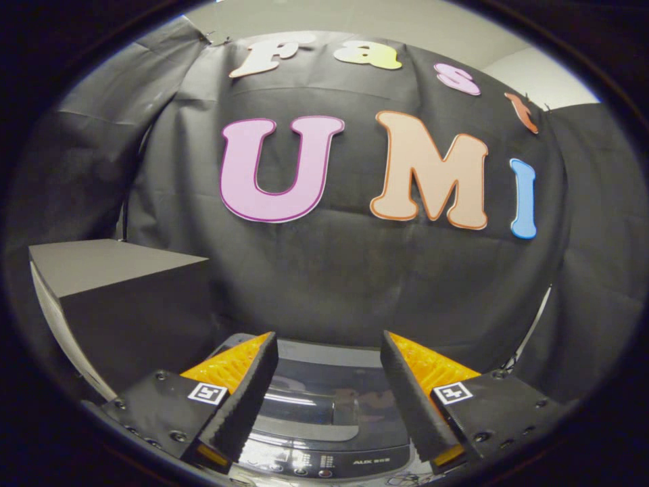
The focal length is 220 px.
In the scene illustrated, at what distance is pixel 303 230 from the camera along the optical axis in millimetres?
464

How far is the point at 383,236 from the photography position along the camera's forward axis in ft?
1.498

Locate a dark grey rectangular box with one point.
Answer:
(120, 304)

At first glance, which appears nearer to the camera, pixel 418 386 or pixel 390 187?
pixel 418 386

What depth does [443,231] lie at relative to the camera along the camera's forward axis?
0.455 meters

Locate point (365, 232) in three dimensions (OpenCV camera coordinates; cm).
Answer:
(8.5, -2.7, 45.8)

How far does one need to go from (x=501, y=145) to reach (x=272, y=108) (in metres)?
0.638

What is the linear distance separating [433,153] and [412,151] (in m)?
0.056

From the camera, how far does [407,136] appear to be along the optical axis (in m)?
0.430

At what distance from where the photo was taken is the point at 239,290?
48.7cm

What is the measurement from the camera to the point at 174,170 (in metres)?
0.462

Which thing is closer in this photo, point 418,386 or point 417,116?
point 418,386

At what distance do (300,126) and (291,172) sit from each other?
13.2cm

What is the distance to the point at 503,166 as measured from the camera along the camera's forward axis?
43.2 cm

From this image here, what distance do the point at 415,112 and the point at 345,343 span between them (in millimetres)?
686

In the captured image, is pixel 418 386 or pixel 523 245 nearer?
pixel 418 386

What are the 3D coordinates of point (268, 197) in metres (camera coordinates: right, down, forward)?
(-0.120, -0.112, 0.456)

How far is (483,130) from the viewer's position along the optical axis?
16.63 inches

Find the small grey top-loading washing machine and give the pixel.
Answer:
(330,433)
